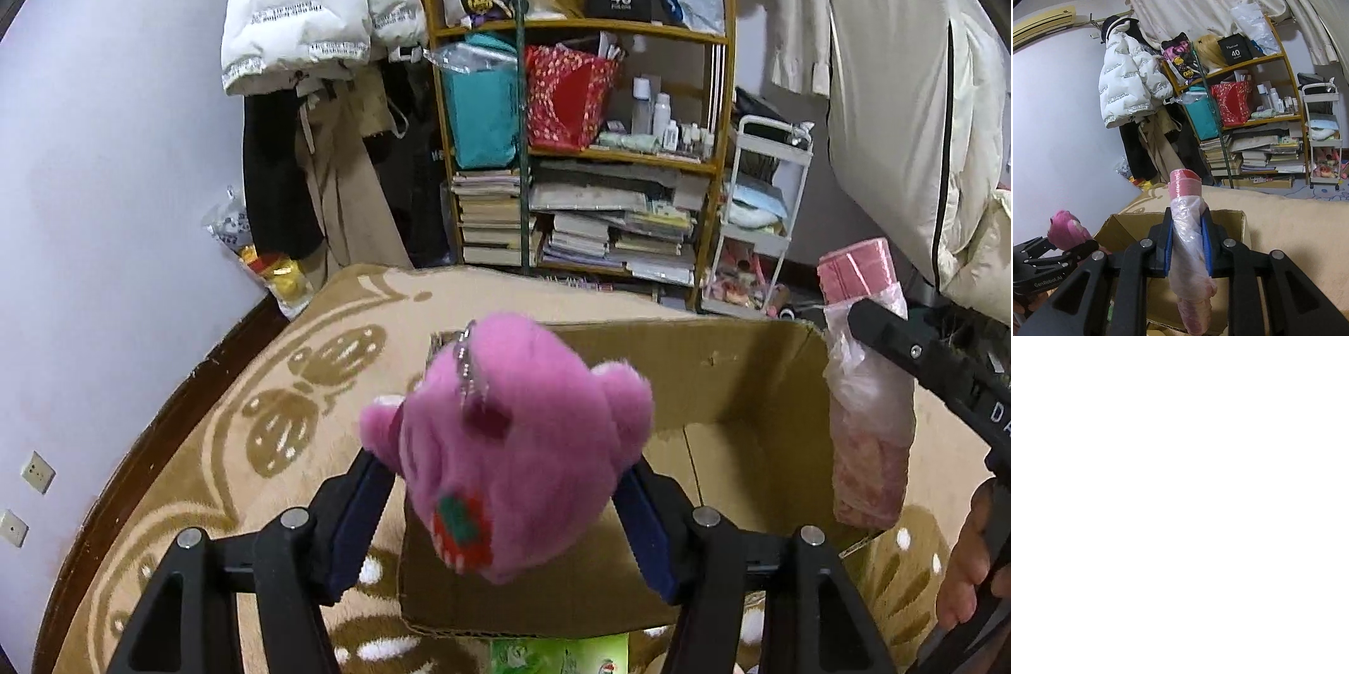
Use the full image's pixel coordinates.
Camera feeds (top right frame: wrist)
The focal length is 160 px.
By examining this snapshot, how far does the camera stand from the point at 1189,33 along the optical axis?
796mm

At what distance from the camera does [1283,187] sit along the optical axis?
841 mm

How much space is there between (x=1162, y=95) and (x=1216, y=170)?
1.999 ft

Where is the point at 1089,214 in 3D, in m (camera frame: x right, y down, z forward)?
(-0.747, 0.368, 1.106)

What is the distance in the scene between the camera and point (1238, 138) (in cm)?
95.2

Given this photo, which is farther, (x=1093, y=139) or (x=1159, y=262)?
(x=1093, y=139)

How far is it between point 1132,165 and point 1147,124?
1.027ft

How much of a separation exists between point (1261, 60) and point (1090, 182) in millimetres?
1387

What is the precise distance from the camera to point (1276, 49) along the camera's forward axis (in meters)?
0.49

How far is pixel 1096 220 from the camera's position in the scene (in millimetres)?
1143

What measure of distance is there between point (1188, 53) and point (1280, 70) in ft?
1.89

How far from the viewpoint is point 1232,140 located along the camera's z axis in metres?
0.98

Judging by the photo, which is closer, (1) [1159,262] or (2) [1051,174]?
(1) [1159,262]

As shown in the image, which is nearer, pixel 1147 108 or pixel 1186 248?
pixel 1186 248

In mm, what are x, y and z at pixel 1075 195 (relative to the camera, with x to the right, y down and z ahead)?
(-827, 213, 1040)

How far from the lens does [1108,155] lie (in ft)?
3.95

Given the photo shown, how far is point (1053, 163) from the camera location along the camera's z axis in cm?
92.9
